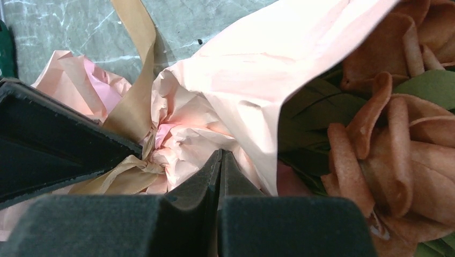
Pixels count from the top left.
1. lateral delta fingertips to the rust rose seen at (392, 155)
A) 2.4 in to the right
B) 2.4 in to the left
A)
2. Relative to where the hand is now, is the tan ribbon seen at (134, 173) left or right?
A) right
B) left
B)
